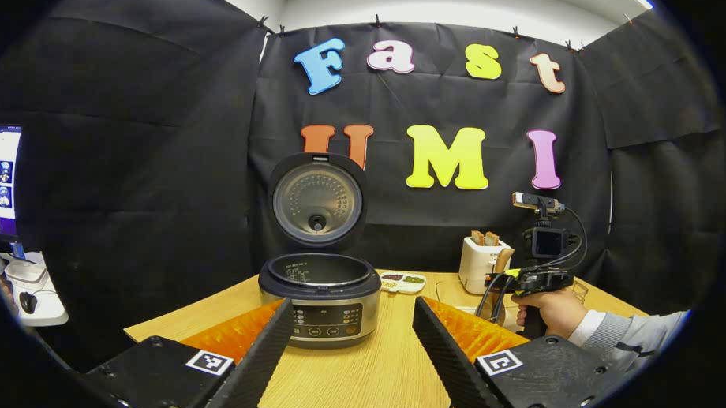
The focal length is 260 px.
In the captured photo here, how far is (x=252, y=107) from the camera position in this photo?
109.4 centimetres

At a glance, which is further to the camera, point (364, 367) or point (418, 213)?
point (418, 213)

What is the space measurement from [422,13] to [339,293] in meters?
1.663

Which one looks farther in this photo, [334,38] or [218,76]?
[334,38]

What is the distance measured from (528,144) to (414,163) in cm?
54.9

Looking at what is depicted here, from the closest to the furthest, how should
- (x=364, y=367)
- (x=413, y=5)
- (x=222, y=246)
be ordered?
(x=364, y=367)
(x=222, y=246)
(x=413, y=5)

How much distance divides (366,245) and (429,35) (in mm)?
1245

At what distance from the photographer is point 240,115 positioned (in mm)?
1016

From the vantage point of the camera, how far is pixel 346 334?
0.370 m

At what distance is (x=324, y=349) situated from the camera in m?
0.375

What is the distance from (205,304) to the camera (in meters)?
0.471

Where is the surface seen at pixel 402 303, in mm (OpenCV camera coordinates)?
(103, 295, 603)

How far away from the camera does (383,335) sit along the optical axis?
1.434 feet

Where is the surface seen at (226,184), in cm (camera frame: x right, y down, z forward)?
(-59.0, -9.0, 97.1)

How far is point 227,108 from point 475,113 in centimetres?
113.2

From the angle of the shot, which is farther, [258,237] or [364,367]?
[258,237]

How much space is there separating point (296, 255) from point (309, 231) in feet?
0.231

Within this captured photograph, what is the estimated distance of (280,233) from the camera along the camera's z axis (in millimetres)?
535

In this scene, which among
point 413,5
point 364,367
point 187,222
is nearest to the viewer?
point 364,367

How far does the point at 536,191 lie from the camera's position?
906mm

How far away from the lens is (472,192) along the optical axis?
96.7cm

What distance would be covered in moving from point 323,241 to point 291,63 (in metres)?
1.140

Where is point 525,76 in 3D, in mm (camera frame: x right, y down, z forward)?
(834, -723, 923)
